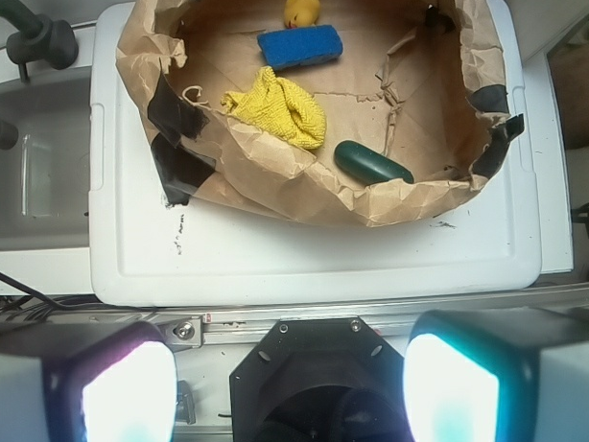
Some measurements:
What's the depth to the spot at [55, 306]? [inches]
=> 10.8 inches from the camera.
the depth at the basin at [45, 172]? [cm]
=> Roughly 28.5 centimetres.
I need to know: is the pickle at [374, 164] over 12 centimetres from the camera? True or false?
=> True
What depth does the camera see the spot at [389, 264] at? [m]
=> About 0.284 metres from the camera.
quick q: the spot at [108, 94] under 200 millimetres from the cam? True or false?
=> False
